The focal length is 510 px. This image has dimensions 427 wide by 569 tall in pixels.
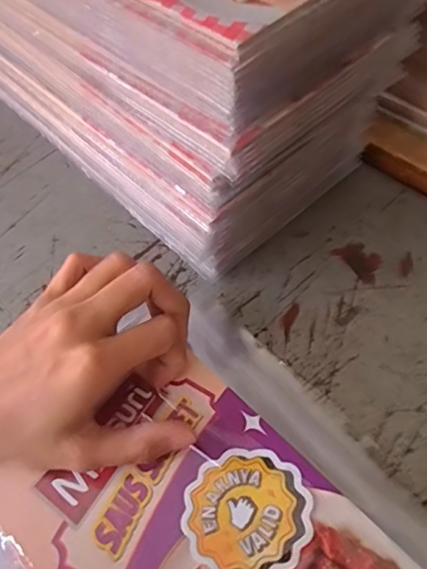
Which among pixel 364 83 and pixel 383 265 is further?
pixel 383 265

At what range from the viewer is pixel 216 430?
24.8 cm

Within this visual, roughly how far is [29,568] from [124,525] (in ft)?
0.15

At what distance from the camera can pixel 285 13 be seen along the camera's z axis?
0.21 meters

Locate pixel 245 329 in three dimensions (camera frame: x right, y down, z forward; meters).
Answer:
(0.018, 0.027, 0.313)

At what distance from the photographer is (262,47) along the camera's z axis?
0.672 feet

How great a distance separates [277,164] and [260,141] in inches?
1.29

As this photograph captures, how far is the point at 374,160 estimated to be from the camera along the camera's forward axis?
0.37 meters

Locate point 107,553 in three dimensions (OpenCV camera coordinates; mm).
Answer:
(-48, 120, 225)

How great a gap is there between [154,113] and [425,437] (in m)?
0.22

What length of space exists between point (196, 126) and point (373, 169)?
17.2 cm

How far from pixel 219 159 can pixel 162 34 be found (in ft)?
0.21

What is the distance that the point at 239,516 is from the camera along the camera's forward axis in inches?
8.99

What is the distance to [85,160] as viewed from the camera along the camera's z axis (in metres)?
0.35

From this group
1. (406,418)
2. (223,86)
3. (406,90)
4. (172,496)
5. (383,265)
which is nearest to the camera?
(223,86)

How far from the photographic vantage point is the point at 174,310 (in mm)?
258

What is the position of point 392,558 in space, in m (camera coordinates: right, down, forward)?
(0.071, 0.110, 0.216)

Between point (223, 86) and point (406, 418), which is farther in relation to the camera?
point (406, 418)

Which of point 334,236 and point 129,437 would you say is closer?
point 129,437

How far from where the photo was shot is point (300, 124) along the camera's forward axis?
26.7cm

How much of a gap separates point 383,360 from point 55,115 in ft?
0.90

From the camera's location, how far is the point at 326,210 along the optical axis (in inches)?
14.07

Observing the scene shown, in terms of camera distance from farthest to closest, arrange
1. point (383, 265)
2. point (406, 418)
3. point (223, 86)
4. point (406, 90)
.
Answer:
point (406, 90), point (383, 265), point (406, 418), point (223, 86)
